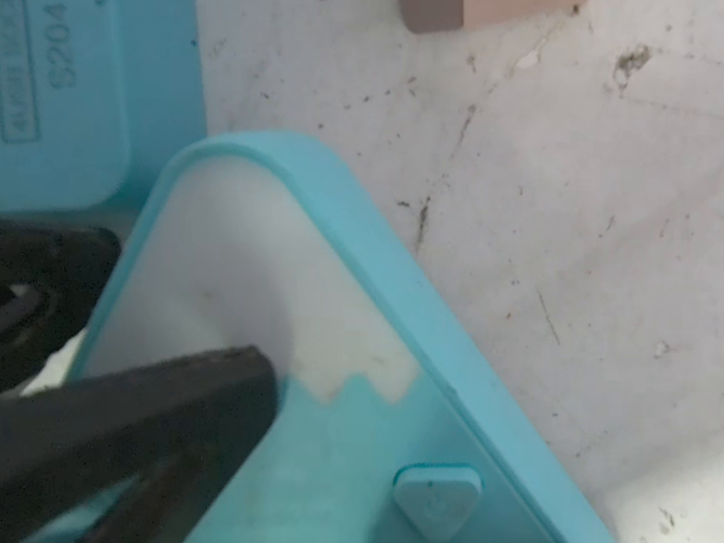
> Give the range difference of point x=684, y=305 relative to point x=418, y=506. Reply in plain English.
Looks like 30 mm.
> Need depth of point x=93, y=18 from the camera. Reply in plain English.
117 mm.
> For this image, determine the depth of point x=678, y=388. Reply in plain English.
I'd estimate 122 mm.
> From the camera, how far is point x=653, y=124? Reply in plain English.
It's roughly 121 mm from the lens.
